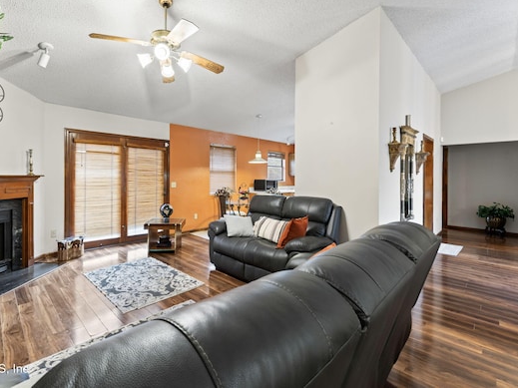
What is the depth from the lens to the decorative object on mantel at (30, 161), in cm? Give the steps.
Edge pixels: (29, 148), (30, 175)
True size across the view ≈ 39.0 cm
Size in pixels = √((30 - 29)² + (175 - 148)²) = 27 px
Focal length ≈ 260 px
Distance from the camera = focal length × true size / size in pixels = 260 × 39.0 / 27 = 375.6 cm
